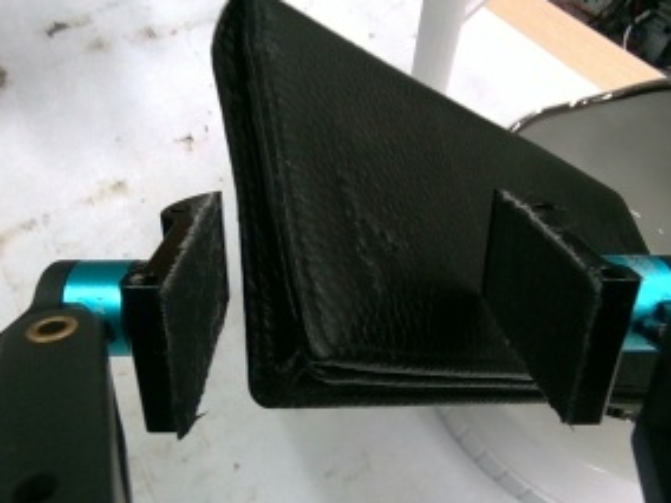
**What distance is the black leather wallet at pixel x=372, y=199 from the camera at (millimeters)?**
Estimated at 103 mm.

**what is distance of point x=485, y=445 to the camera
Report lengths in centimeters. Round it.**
Point x=485, y=445 sits about 20 cm away.

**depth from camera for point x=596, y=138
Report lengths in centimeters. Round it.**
Around 21 cm.

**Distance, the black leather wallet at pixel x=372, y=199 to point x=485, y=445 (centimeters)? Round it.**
About 14 cm apart.

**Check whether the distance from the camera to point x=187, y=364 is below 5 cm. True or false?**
False

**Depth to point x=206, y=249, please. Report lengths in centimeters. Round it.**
10 cm or so.

